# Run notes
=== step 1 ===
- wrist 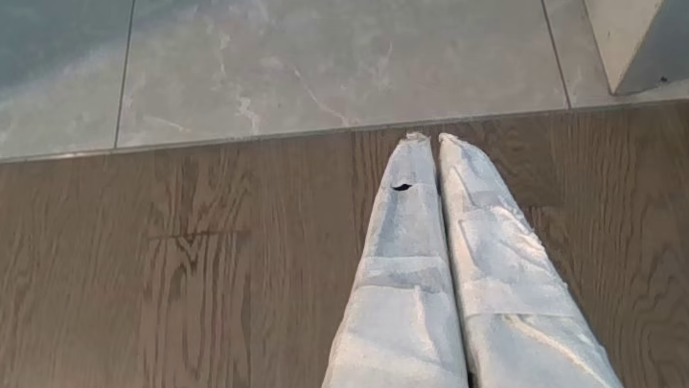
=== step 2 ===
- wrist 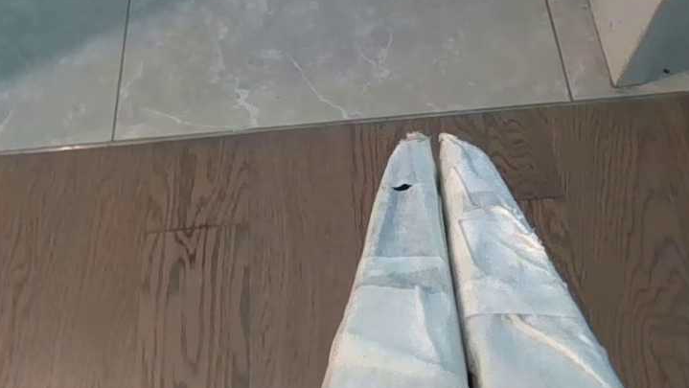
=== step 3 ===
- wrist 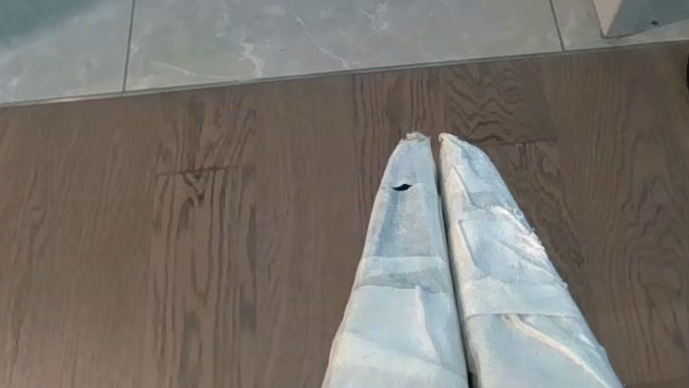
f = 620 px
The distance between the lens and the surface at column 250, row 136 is 823 mm.
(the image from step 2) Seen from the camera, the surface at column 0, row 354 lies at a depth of 726 mm.
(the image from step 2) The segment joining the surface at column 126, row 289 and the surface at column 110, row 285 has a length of 20 mm.
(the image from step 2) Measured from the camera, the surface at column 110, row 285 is 750 mm away.
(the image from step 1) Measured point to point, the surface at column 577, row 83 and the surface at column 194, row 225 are 538 mm apart.
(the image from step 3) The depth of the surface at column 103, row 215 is 792 mm.
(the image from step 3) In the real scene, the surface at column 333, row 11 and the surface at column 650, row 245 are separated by 528 mm, point to point.
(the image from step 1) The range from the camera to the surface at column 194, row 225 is 783 mm.
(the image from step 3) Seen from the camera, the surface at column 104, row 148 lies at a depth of 832 mm.
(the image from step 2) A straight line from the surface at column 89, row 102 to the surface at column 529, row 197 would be 593 mm long.
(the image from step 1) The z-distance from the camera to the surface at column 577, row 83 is 832 mm.
